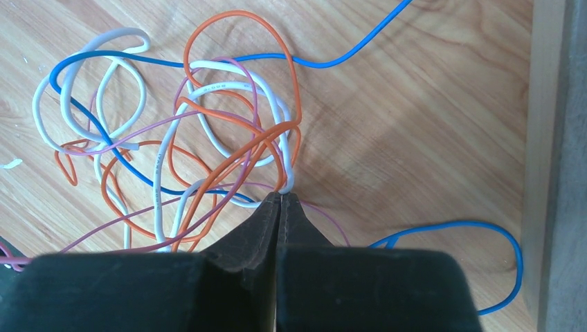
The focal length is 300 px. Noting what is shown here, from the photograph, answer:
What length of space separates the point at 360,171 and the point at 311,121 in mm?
32

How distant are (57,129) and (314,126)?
17.5 cm

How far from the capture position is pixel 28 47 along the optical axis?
0.171 m

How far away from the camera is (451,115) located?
0.373ft

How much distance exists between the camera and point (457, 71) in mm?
107

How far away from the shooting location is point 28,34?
167 mm

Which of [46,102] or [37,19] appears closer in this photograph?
[37,19]

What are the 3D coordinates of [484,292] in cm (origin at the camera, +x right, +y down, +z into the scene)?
(9.3, 6.2, 14.1)

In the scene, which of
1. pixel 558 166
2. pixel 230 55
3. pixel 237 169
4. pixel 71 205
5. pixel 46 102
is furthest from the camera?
pixel 71 205

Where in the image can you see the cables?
[208, 125]

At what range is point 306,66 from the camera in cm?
12.4

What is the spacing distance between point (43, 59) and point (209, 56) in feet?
0.371

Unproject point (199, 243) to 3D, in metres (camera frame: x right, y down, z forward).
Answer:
(-0.059, 0.052, 0.193)

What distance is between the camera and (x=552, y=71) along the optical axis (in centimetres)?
8.5

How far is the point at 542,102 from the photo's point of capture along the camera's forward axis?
9.3 centimetres

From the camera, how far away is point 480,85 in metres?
0.107

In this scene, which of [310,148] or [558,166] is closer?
[558,166]
